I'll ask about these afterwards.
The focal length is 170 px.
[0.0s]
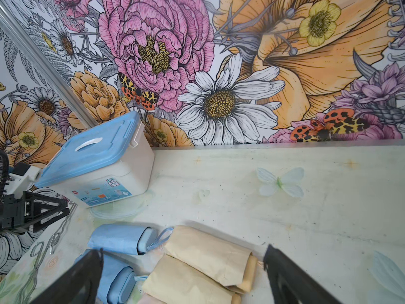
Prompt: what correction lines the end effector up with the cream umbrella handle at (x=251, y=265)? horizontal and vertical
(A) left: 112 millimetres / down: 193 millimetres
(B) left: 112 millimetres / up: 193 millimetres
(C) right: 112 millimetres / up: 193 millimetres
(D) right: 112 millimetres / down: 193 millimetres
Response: (D) right: 112 millimetres / down: 193 millimetres

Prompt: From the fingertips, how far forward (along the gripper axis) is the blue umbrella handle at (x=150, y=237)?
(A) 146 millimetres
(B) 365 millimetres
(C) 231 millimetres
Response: (C) 231 millimetres

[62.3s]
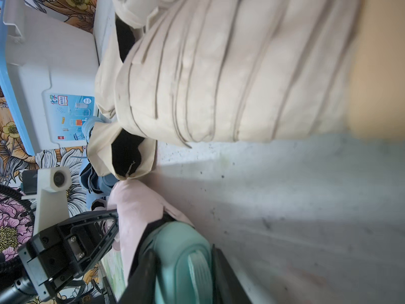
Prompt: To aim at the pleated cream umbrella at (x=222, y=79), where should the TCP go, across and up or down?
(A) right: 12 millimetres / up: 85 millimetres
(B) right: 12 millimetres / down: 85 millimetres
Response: (A) right: 12 millimetres / up: 85 millimetres

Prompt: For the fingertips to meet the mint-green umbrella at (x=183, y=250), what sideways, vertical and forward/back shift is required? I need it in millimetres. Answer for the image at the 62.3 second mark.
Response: left: 1 millimetre / up: 18 millimetres / back: 10 millimetres

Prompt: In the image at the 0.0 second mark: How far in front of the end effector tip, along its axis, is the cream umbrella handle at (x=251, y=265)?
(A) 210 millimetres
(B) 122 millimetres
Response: (B) 122 millimetres

